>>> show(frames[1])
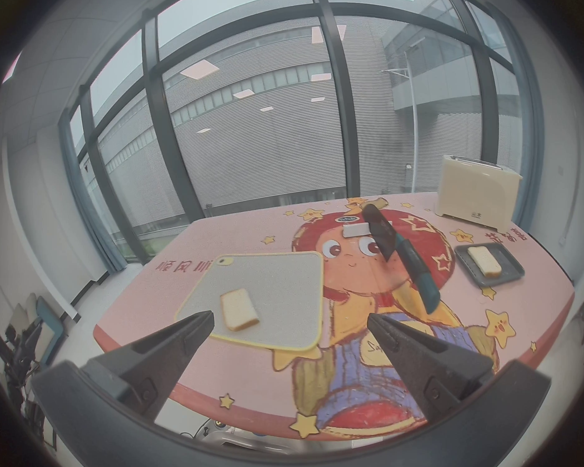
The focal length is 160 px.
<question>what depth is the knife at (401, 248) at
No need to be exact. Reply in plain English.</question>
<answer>The camera is 22 cm from the knife at (401, 248).</answer>
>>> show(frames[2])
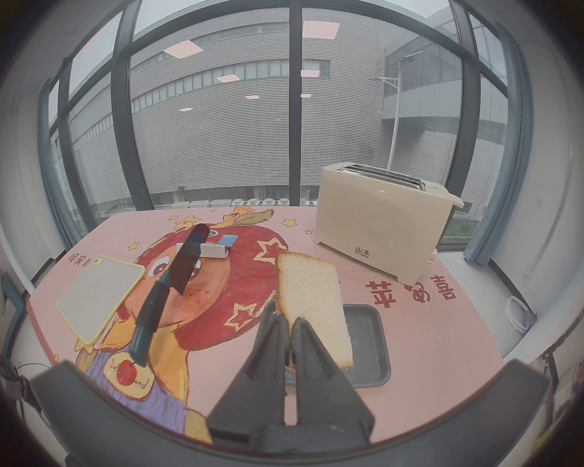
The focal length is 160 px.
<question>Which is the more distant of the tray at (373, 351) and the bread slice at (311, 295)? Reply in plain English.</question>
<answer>The tray is the more distant one.</answer>
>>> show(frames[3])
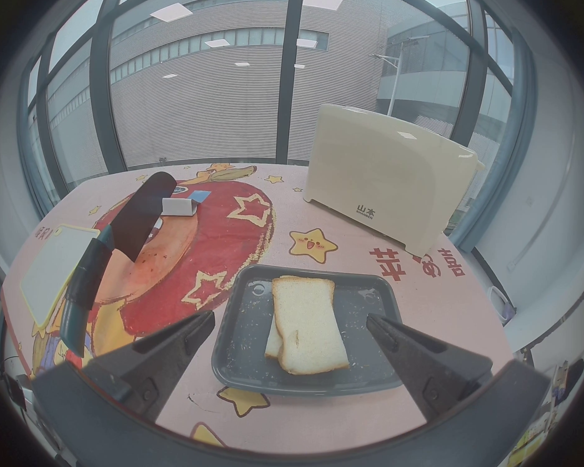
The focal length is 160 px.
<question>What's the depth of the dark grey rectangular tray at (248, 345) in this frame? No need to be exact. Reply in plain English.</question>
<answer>About 11 cm.</answer>
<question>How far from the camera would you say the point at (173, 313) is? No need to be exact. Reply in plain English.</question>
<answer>12 cm or so.</answer>
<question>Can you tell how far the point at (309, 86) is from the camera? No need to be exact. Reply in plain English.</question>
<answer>It's about 77 cm away.</answer>
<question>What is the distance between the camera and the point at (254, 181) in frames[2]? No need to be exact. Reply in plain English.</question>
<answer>Somewhere near 123 cm.</answer>
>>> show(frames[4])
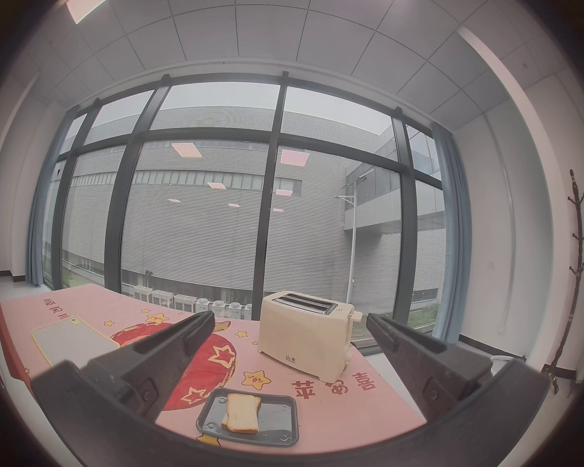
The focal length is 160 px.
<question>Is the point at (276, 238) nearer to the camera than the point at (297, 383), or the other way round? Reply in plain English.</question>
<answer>The nearer one is the point at (297, 383).</answer>
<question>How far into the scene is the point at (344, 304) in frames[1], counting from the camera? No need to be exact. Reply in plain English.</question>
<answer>Its depth is about 23 cm.</answer>
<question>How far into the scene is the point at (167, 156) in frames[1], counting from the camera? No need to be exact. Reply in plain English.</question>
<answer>It's about 115 cm away.</answer>
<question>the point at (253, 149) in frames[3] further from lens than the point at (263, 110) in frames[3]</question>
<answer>yes</answer>
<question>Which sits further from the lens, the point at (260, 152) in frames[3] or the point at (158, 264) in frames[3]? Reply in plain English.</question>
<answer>The farther one is the point at (260, 152) in frames[3].</answer>
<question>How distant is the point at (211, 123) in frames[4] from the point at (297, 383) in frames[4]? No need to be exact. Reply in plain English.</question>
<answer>I get 197 cm.</answer>
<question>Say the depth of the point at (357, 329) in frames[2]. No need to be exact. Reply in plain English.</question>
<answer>It's about 19 cm away.</answer>
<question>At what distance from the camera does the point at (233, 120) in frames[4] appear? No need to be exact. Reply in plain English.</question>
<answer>It's about 138 cm away.</answer>
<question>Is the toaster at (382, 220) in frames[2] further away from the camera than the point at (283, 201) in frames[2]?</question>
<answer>no</answer>
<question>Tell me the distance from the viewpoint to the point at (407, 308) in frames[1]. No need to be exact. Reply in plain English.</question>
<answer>The point at (407, 308) in frames[1] sits about 19 cm away.</answer>
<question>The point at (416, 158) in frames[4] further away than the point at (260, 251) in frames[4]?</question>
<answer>yes</answer>
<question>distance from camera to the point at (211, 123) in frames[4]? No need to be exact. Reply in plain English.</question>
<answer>That's 135 cm.</answer>
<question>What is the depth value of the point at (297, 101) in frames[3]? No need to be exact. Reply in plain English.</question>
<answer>Close to 83 cm.</answer>
